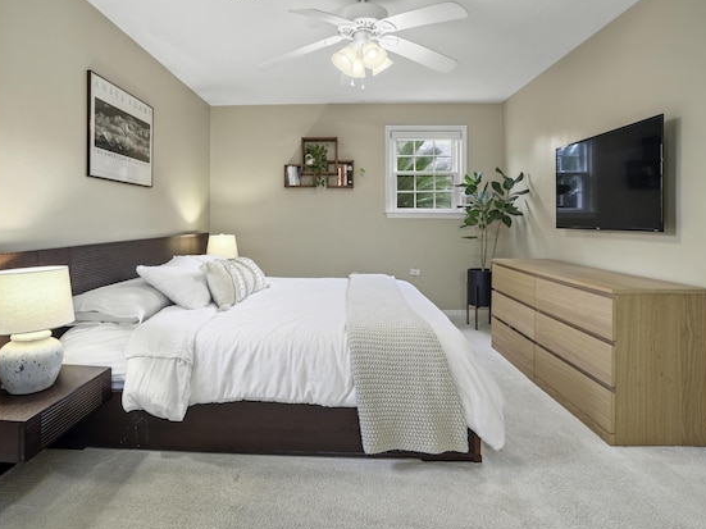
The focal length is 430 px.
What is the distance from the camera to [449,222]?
207 inches

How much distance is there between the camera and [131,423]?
7.07 ft

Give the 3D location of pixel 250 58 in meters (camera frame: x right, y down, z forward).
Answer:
(-0.90, -1.80, 3.71)

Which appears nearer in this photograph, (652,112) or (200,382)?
(200,382)

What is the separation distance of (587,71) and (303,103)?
2.94 meters

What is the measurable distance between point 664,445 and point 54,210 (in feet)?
12.0

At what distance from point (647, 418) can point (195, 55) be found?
4135 mm

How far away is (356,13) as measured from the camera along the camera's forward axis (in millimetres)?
2598

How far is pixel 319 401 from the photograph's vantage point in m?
2.07

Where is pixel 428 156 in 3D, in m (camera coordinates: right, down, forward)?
(0.92, -1.31, 5.30)

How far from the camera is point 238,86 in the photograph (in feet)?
14.6

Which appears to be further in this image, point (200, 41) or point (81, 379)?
point (200, 41)

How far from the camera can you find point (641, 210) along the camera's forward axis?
9.01ft

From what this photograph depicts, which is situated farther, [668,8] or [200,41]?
[200,41]

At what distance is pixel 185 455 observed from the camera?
2151mm

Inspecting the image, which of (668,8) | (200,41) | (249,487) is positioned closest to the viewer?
(249,487)

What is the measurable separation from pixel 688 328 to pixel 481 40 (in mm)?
2484

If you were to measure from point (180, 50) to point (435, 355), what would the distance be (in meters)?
3.23

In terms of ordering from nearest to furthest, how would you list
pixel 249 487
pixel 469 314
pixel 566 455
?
1. pixel 249 487
2. pixel 566 455
3. pixel 469 314

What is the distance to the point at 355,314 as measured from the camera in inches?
93.9

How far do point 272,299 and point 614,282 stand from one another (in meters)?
2.17

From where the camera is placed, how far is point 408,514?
176 cm

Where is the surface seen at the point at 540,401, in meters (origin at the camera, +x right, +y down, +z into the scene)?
(1.25, 0.92, 2.94)
